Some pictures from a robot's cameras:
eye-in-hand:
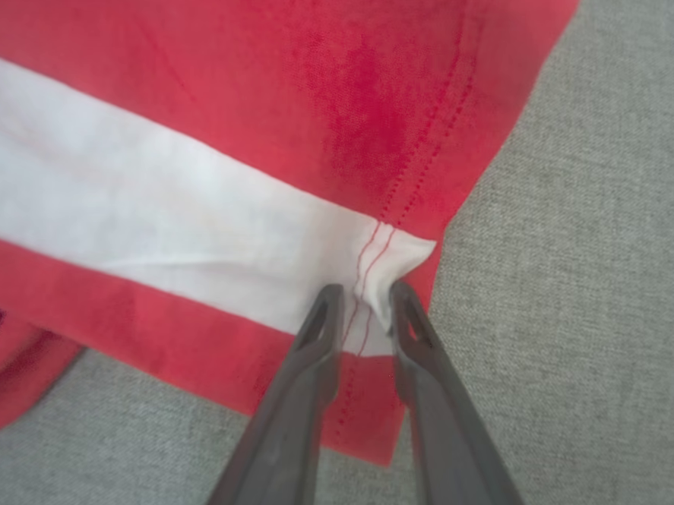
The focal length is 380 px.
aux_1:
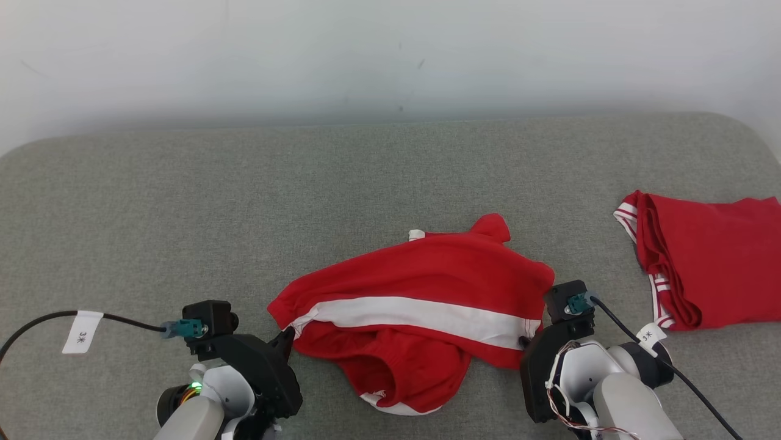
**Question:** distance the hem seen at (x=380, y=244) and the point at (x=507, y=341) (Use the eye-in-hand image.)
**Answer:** roughly 4.6 cm

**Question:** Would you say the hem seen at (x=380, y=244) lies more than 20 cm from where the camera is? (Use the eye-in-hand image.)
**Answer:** no

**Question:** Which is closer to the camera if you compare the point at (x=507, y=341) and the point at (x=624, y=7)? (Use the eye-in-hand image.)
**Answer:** the point at (x=507, y=341)

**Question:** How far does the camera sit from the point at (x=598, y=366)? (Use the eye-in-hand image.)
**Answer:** roughly 9.6 cm

